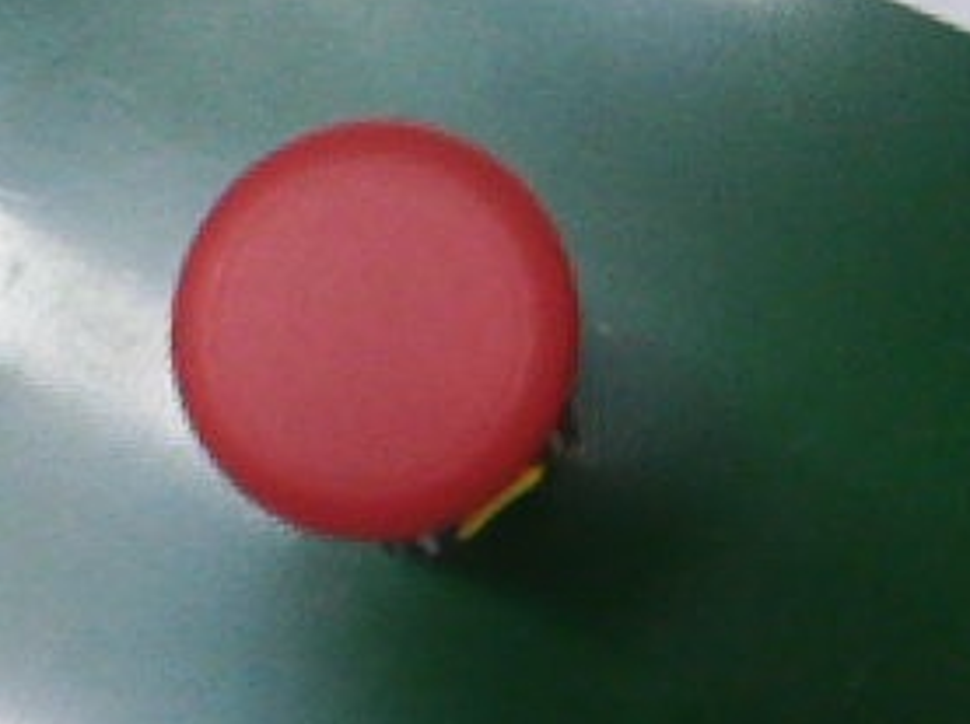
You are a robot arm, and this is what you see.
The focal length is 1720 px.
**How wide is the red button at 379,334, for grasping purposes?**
approximately 3.0 cm

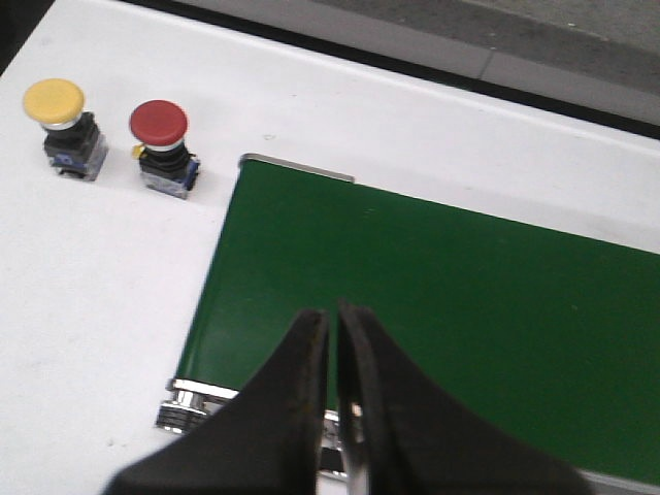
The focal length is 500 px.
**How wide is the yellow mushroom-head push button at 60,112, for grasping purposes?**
approximately 3.7 cm

